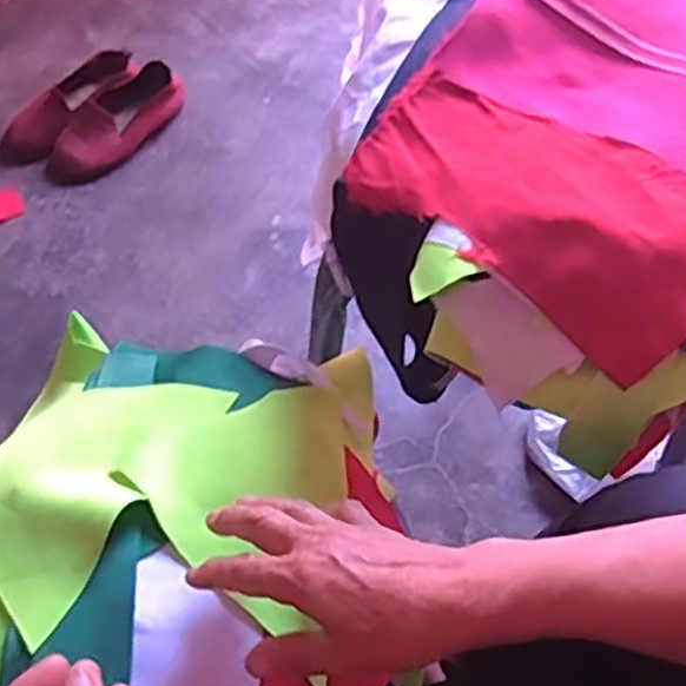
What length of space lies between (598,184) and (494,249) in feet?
0.268

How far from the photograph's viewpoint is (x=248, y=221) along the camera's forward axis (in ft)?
3.571

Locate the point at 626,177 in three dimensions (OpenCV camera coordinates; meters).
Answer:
(0.167, -0.097, 0.500)

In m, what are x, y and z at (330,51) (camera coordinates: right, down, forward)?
(-0.018, -0.425, 1.244)

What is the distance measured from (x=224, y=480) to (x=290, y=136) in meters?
0.711

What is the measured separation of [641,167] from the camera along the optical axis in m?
0.506

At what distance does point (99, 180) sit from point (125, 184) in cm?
3.5

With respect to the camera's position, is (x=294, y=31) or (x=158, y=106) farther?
(x=294, y=31)

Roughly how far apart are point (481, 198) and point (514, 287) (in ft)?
0.180

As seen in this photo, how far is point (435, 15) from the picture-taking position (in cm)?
56.8

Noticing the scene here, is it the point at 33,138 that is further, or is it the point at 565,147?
the point at 33,138

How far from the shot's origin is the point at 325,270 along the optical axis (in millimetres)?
611

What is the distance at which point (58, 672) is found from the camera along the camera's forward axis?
34.2 centimetres

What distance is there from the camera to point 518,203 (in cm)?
47.8

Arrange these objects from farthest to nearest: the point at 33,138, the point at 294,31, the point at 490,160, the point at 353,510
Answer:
the point at 294,31
the point at 33,138
the point at 490,160
the point at 353,510

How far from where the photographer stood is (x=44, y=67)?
122.5 cm

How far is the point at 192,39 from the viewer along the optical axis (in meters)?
1.268

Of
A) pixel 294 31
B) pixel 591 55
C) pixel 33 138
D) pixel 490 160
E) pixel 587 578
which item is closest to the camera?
pixel 587 578

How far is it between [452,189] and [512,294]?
0.071m

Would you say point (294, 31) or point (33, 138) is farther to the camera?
point (294, 31)

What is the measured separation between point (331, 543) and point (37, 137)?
88.7cm

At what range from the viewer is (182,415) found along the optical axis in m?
0.535

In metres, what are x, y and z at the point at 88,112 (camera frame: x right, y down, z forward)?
(-0.335, -0.303, 1.115)
